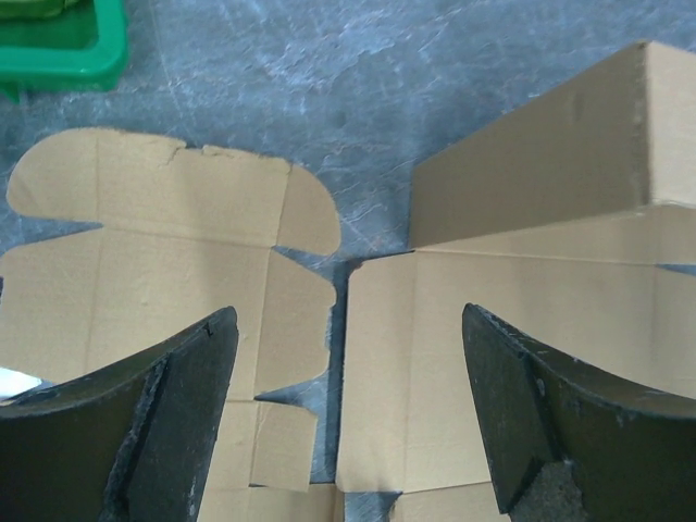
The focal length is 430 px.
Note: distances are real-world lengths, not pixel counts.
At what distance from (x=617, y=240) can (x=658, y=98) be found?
0.272m

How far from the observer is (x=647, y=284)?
15.49 inches

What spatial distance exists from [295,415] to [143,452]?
0.211 metres

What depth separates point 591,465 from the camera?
69mm

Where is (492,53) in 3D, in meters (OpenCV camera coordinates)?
(0.110, -0.167, 0.339)

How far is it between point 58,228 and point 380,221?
20.1 cm

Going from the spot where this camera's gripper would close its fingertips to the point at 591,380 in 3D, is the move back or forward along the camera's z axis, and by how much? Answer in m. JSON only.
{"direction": "back", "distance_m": 0.066}

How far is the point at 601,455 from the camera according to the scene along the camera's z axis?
66 mm

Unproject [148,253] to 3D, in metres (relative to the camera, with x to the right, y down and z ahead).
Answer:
(-0.126, -0.005, 0.259)

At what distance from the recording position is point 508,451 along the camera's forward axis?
107 mm

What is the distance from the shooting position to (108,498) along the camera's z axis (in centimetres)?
7.2

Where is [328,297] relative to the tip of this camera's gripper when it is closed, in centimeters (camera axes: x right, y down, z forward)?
(-1.5, 0.5, 14.1)

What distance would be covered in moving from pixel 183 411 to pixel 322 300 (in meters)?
0.188

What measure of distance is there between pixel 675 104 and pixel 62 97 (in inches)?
11.92

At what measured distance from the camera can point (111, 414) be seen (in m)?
0.072

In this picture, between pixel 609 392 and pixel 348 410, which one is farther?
pixel 348 410

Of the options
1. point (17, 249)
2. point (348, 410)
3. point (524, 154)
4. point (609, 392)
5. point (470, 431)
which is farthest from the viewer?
point (470, 431)

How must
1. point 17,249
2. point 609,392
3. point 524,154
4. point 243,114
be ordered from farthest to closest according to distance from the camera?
1. point 243,114
2. point 17,249
3. point 524,154
4. point 609,392

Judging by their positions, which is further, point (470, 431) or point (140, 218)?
point (470, 431)

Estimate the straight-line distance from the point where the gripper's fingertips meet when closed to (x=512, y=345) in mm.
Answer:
60

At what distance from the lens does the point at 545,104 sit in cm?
18.9

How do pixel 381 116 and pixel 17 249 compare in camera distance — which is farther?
pixel 381 116

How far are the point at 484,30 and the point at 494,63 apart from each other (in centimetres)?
2.6

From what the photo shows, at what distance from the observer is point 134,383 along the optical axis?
8.4cm

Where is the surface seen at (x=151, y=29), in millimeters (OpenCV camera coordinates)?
(-126, -143, 261)

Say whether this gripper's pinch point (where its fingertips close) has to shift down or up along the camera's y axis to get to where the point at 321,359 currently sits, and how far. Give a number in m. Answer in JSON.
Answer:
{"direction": "down", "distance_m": 0.047}

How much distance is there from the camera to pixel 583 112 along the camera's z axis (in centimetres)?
16.9
